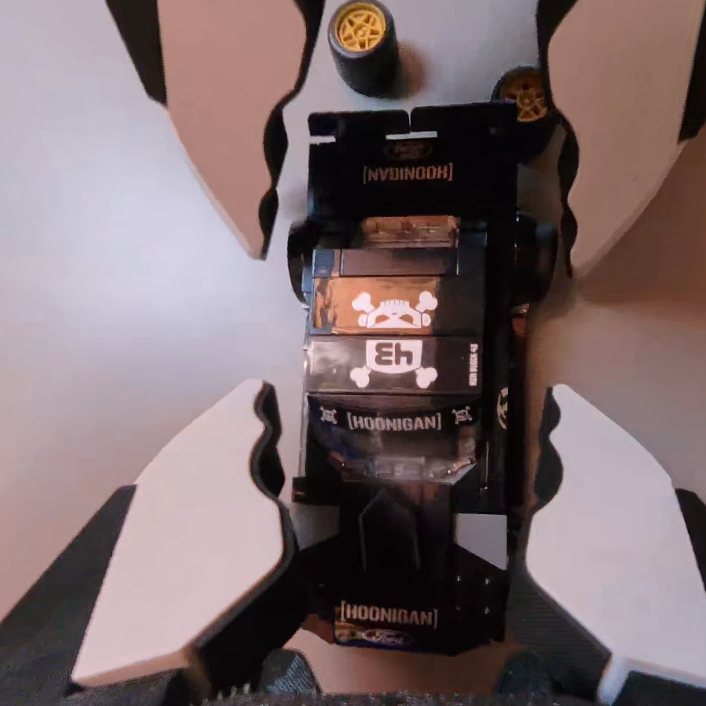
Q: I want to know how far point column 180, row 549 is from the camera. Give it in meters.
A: 0.074 meters
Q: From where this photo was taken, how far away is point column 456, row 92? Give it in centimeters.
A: 18.2 centimeters
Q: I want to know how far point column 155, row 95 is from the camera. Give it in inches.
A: 4.6 inches
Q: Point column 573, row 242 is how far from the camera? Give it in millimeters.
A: 128 millimeters
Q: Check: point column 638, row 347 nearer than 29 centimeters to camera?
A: Yes
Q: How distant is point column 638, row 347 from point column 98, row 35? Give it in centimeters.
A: 24.3 centimeters
